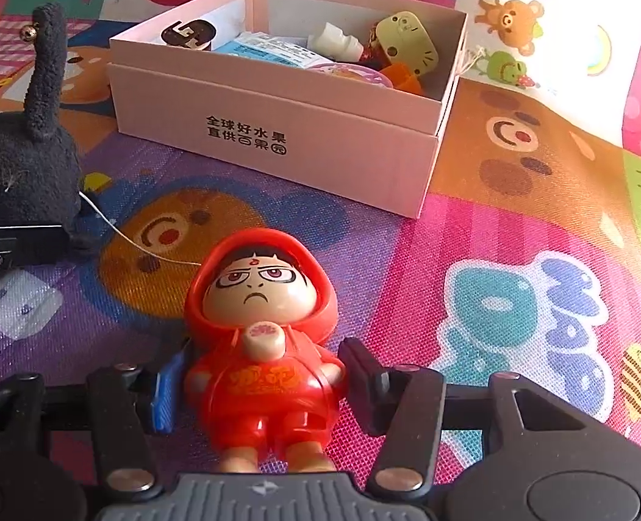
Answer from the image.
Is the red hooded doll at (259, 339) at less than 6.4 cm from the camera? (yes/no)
No
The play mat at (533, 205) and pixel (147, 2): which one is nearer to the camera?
The play mat at (533, 205)
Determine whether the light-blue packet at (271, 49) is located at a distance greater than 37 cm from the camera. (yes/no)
No
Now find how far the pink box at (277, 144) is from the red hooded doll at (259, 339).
15.2 cm
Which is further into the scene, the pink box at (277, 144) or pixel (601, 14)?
Pixel (601, 14)
